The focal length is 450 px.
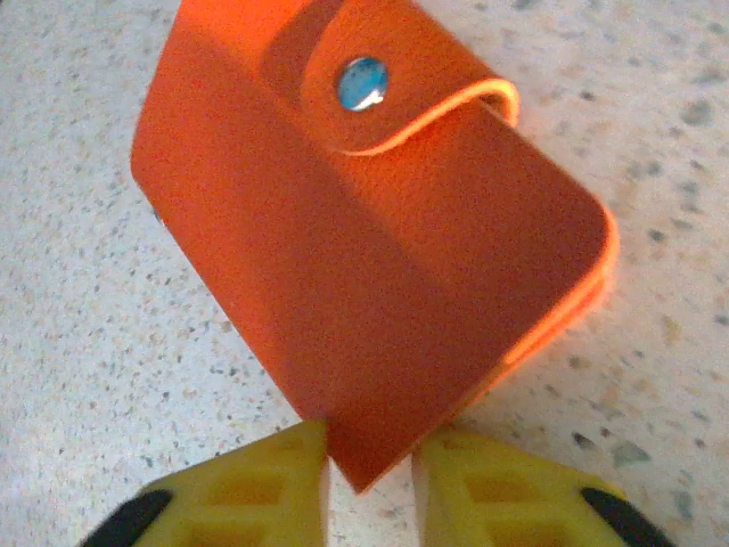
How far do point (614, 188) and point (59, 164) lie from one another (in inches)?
8.08

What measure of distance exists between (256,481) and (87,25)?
18.4 centimetres

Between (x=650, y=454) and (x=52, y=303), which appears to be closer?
(x=650, y=454)

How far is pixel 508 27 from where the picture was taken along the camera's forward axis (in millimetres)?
84

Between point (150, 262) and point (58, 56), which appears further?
point (58, 56)

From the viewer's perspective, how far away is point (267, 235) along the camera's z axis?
95 mm

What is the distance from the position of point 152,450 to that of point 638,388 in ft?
0.499

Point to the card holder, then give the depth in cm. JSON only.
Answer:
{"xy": [376, 262], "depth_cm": 8.0}

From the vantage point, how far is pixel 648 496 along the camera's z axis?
7.5 cm

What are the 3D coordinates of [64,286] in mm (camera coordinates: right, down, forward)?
(-128, 4, 187)

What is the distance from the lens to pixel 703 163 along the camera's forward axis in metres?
0.069

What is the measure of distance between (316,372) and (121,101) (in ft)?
0.428

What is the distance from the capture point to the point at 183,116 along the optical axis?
104 mm

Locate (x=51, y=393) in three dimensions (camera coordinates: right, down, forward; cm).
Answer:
(-14.1, 5.2, 19.8)

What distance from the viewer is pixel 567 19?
0.259 ft

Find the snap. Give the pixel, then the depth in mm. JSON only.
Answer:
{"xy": [361, 82], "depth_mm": 76}

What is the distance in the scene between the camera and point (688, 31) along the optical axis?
70mm

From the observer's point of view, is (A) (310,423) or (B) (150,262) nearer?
(A) (310,423)

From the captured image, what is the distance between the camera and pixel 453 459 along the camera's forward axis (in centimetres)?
7.2
